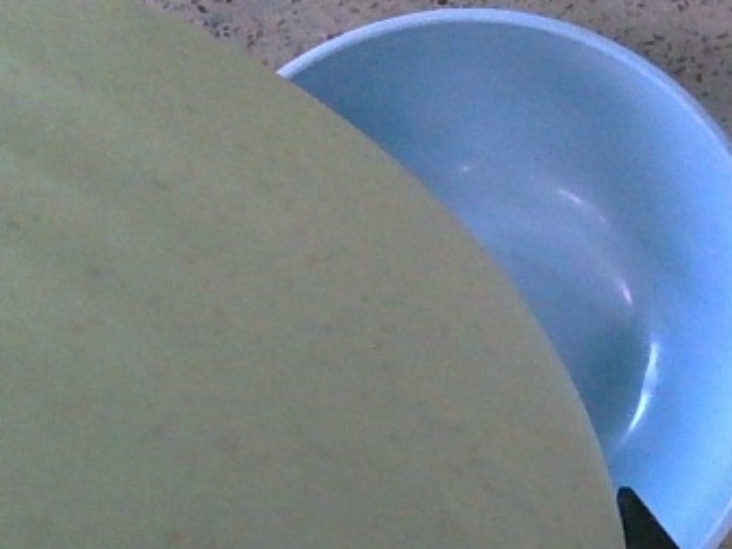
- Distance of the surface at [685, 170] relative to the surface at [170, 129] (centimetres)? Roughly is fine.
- Just about 13 cm.
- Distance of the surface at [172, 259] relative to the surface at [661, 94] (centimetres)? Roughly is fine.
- Just about 14 cm.
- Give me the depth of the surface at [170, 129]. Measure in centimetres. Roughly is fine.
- Its depth is about 7 cm.
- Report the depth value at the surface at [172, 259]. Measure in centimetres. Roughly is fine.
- Close to 6 cm.
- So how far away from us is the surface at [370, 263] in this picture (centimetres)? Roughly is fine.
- About 7 cm from the camera.
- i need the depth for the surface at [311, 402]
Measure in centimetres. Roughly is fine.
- 6 cm, roughly.
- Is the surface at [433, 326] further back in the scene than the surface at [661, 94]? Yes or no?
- No
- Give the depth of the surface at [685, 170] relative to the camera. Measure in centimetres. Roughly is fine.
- 18 cm.
